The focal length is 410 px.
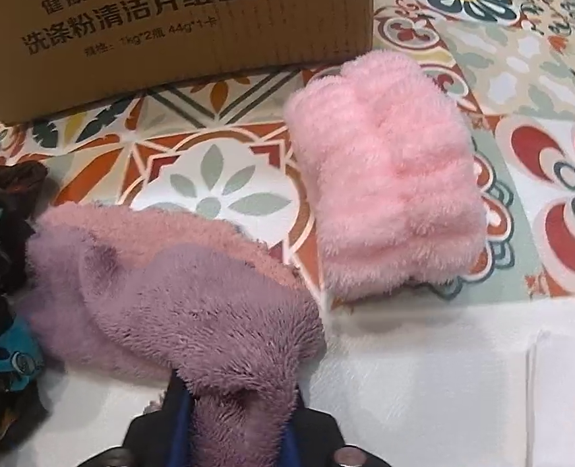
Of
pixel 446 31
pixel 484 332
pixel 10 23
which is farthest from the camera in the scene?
pixel 446 31

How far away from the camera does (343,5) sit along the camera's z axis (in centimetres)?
17.8

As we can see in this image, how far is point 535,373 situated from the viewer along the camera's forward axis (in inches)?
4.72

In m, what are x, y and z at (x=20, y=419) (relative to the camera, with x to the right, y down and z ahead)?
(-0.107, 0.074, 0.125)

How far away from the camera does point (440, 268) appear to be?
0.115m

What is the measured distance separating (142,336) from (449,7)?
0.954ft

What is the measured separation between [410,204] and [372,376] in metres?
0.059

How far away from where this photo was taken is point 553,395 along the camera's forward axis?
0.114 m

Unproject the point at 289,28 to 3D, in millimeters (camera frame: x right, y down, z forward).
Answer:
(4, -104, 189)

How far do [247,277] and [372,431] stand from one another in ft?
0.212

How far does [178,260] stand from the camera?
5.13 inches

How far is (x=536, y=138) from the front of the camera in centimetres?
17.7

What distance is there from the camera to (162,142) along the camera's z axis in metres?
0.195

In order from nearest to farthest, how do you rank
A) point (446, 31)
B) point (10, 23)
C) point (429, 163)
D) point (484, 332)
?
point (429, 163)
point (484, 332)
point (10, 23)
point (446, 31)

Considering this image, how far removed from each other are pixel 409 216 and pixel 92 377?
12.4 centimetres

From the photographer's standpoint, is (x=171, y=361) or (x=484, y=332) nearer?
(x=171, y=361)

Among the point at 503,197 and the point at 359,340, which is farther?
the point at 503,197

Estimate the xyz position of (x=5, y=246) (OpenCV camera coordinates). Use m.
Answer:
(-0.114, 0.003, 0.138)

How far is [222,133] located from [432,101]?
0.111 m

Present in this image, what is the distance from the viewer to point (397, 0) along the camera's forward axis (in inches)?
10.08

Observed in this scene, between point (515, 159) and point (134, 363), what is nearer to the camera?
point (134, 363)

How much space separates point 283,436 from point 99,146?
17.8 cm

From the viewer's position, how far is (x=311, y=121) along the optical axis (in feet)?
0.442
